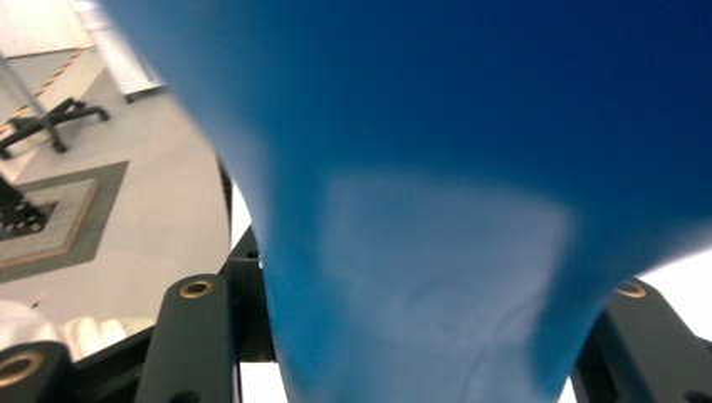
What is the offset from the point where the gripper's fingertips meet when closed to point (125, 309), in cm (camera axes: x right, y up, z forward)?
(-79.5, -36.5, 112.6)

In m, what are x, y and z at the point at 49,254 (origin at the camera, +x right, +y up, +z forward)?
(-1.245, -0.217, 1.476)

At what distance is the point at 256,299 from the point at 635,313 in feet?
0.247

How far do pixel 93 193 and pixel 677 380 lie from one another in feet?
7.103

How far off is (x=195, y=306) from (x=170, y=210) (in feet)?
5.689

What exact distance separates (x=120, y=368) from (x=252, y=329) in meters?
0.026

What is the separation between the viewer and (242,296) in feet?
0.264

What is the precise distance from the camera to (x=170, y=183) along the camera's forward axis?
176.4cm

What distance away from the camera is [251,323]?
82 millimetres

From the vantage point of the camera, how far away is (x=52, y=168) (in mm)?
1980

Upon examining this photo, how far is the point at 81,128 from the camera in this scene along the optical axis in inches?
91.21

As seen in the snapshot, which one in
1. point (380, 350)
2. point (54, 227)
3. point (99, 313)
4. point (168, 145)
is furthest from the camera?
point (168, 145)

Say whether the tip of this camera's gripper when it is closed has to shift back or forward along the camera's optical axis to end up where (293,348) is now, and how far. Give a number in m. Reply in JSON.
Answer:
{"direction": "back", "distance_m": 0.037}

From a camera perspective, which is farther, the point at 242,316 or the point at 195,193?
the point at 195,193

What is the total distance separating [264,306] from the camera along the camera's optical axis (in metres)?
0.082

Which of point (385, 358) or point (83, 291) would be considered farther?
point (83, 291)

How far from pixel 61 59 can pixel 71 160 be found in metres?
1.857

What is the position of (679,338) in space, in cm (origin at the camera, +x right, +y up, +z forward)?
(5.4, -2.3, 6.1)

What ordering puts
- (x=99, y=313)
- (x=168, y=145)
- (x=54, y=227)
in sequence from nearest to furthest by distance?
(x=99, y=313) < (x=54, y=227) < (x=168, y=145)

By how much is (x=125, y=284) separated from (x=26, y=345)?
1510mm

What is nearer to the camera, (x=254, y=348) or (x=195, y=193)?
(x=254, y=348)

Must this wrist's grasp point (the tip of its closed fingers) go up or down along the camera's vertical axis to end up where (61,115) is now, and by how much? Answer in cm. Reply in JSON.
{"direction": "up", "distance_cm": 55.4}

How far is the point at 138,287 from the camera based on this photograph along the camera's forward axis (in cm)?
130.3

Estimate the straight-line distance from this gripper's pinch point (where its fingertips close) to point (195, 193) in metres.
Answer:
1.738

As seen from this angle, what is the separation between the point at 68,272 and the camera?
139.3cm

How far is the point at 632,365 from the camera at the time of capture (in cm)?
5.6

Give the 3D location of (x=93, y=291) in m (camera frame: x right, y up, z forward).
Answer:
(-0.948, -0.327, 1.310)
